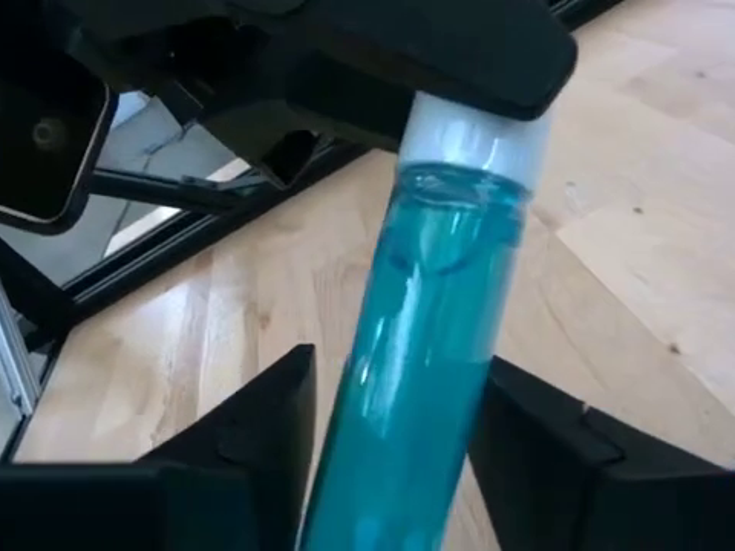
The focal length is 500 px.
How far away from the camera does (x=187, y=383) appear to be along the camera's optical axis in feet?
1.072

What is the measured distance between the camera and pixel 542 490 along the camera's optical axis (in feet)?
0.232

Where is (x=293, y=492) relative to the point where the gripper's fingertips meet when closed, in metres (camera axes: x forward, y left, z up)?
(-0.030, 0.016, -0.016)

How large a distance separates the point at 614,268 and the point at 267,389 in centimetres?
20.2

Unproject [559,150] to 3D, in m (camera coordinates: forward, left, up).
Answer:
(0.314, -0.118, 0.077)

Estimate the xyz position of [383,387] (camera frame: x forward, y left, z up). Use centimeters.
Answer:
(6.9, -0.2, -1.6)

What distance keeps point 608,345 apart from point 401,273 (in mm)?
167

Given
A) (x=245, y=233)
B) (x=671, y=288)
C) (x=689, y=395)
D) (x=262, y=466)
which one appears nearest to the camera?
(x=262, y=466)

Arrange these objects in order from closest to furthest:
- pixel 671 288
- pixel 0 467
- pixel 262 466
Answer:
pixel 0 467, pixel 262 466, pixel 671 288

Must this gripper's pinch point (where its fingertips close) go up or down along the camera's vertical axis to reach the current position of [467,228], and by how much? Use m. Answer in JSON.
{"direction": "up", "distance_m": 0.026}

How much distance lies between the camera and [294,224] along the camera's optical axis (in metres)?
0.415

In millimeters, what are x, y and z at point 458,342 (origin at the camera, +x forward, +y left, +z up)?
(71, -13, -9)

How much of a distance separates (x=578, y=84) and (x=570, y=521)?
0.358 meters

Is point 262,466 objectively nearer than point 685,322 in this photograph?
Yes

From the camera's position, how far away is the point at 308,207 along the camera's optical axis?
1.395 ft

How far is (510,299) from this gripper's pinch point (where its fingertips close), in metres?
0.154

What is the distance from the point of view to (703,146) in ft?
0.855

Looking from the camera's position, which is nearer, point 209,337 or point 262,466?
point 262,466

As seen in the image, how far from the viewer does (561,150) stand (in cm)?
31.3

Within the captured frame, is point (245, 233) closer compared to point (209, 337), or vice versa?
point (209, 337)

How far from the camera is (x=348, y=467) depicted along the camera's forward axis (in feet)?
0.227

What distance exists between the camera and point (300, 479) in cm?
8.5

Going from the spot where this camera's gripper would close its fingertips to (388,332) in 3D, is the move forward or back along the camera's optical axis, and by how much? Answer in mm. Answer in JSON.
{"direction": "back", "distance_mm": 39}

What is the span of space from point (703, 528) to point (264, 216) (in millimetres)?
437

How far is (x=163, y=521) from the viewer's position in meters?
0.035

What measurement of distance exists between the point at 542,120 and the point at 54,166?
0.114 metres

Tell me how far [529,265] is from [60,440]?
1.144ft
